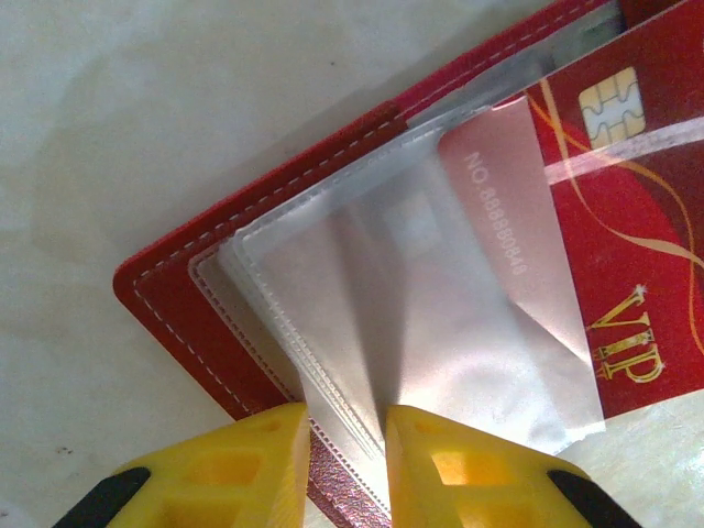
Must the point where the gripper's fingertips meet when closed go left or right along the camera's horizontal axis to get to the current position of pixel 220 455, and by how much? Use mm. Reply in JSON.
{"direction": "left", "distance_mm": 21}

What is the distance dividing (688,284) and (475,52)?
2.61 inches

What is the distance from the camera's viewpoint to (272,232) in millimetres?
76

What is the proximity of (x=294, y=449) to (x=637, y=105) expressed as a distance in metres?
0.082

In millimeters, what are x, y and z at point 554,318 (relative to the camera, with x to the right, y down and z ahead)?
(45, 11, 92)

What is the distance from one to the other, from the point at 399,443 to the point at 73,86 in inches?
3.08

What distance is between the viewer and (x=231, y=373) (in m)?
0.089

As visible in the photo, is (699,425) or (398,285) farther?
(699,425)

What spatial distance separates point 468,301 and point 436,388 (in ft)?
0.071

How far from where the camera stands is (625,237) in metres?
0.085

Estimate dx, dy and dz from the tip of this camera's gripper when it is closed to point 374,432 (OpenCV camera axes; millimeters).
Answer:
(6, 3, 5)

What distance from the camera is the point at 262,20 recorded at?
68 millimetres

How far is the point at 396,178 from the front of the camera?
76mm

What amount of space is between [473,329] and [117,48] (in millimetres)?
81

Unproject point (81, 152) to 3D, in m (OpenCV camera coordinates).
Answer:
(-0.042, -0.019, 0.069)

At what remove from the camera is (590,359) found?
9.8 centimetres

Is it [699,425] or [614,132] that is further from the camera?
[699,425]

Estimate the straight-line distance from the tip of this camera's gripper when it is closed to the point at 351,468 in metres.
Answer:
0.017

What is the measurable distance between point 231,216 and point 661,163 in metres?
0.079

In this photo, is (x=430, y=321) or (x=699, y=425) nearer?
(x=430, y=321)

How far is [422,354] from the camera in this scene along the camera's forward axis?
91 millimetres

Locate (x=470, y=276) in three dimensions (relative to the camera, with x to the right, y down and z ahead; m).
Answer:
(0.025, 0.002, 0.085)

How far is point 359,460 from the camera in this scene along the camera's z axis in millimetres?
103

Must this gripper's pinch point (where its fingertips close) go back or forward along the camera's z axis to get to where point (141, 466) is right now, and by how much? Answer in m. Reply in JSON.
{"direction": "back", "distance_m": 0.030}

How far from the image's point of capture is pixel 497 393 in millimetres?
100
